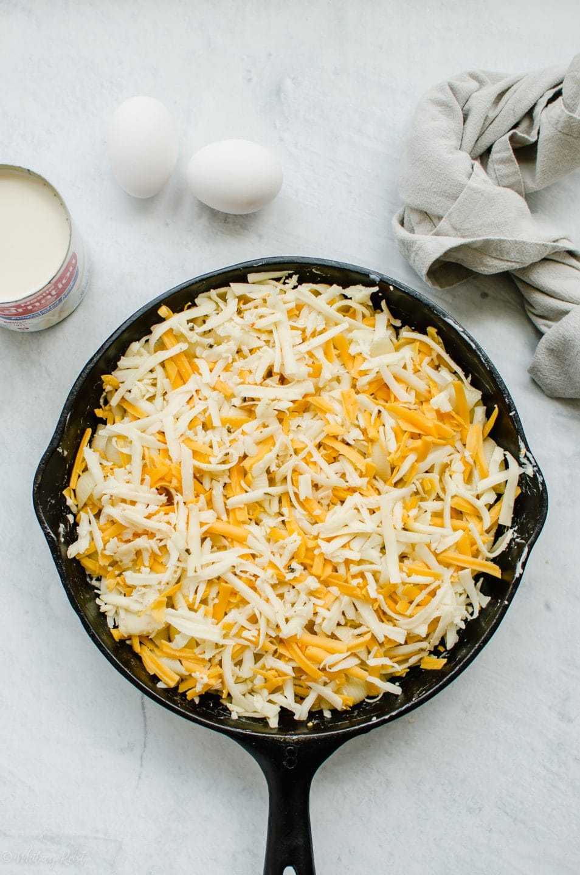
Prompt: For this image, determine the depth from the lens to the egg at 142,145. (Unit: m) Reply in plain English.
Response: From where the picture was taken, the egg at 142,145 is about 0.552 metres away.

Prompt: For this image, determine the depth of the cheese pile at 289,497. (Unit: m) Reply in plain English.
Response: From where the picture was taken, the cheese pile at 289,497 is about 0.518 metres away.

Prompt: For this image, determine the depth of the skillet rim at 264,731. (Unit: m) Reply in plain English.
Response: From where the picture was taken, the skillet rim at 264,731 is about 0.513 metres away.

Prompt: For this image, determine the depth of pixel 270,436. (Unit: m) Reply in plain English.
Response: From where the picture was taken, pixel 270,436 is about 0.517 metres away.

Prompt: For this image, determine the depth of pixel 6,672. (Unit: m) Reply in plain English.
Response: From where the picture was taken, pixel 6,672 is about 0.580 metres away.

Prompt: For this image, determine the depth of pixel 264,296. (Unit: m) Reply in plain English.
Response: From where the picture was taken, pixel 264,296 is about 0.543 metres away.

